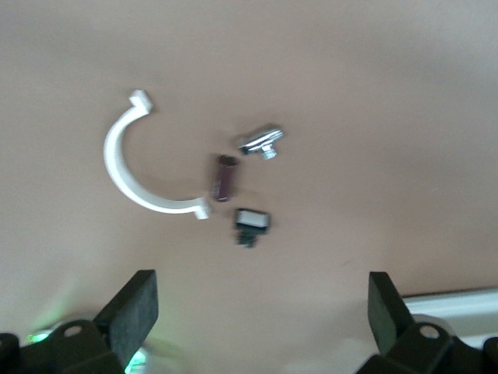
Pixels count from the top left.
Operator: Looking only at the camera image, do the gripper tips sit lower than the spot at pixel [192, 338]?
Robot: no
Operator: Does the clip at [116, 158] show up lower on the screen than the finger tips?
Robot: no
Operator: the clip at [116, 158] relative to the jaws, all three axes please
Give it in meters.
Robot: left: 0.222 m, then up: 0.030 m, then forward: 0.328 m
